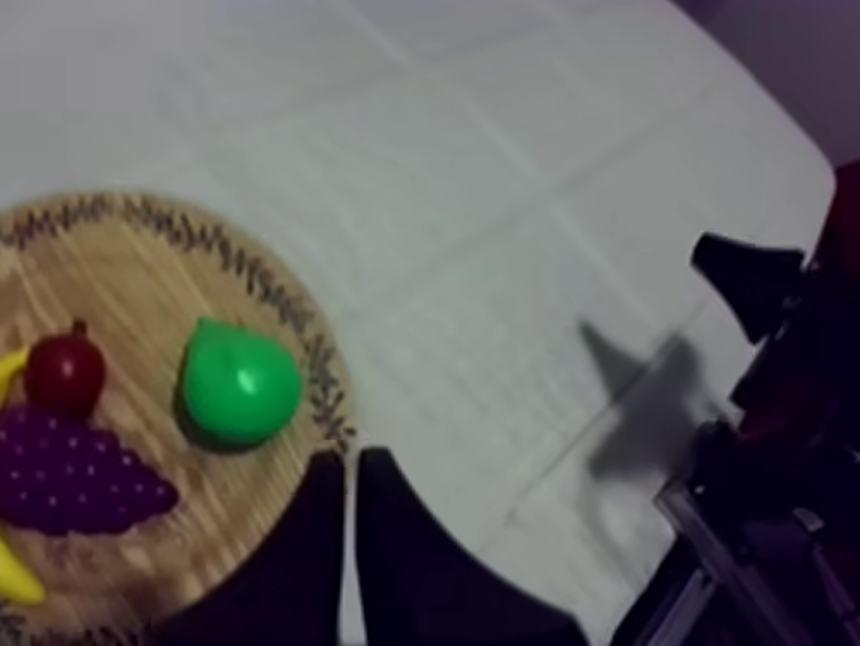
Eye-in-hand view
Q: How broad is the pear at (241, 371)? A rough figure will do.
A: Just about 69 millimeters.
